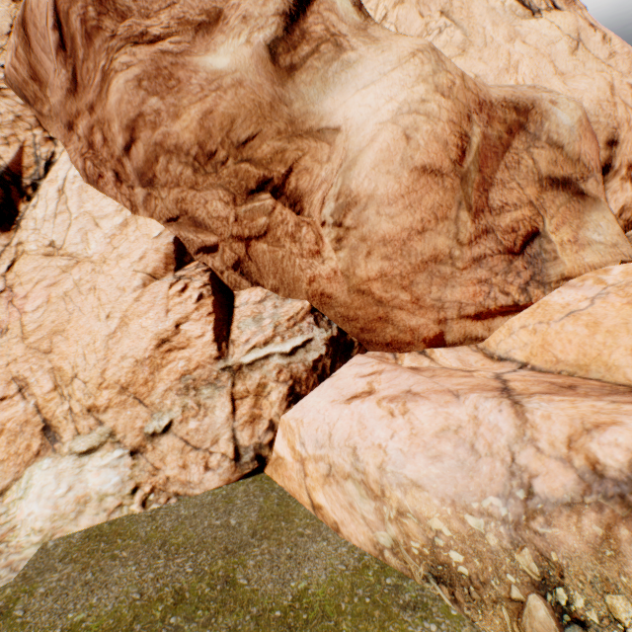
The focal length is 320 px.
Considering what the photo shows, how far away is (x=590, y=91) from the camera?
9734 millimetres

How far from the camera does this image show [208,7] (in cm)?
836

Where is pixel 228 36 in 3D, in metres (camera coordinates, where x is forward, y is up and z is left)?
(7.98, 7.07, 2.21)

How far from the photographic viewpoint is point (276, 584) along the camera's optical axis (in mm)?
4703

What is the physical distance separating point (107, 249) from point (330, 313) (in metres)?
6.67

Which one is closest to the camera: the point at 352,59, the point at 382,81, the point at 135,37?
the point at 382,81

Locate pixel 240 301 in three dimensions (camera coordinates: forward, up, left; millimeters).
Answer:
(8867, 402, 2120)

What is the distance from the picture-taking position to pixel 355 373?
25.6ft

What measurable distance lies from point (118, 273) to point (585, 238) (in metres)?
12.1

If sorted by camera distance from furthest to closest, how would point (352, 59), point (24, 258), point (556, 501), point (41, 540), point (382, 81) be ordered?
point (24, 258)
point (352, 59)
point (382, 81)
point (41, 540)
point (556, 501)

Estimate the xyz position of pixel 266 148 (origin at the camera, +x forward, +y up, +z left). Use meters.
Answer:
(7.67, 4.06, 1.21)

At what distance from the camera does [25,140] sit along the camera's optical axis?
1008cm

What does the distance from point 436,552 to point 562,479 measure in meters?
1.94

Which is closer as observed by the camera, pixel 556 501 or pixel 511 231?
pixel 556 501

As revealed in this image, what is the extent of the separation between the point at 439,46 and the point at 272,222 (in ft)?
32.4

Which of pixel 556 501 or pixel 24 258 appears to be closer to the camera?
pixel 556 501

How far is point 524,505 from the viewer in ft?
11.8

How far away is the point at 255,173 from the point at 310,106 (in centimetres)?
229

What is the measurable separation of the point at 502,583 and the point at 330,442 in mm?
3046

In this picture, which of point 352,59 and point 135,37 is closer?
point 352,59

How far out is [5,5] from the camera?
17.9 meters

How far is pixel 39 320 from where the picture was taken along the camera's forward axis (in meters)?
8.05

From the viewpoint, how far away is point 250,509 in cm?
602
